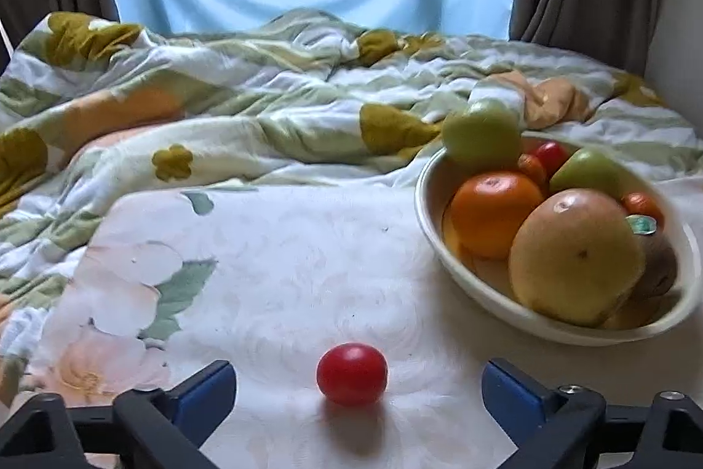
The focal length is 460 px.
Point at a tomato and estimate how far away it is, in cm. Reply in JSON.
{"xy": [352, 375], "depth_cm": 19.5}
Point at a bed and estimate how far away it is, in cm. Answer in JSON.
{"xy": [297, 104], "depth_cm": 74.3}
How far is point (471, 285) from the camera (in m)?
0.217
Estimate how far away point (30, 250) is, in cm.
54.3
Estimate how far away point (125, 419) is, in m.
0.082
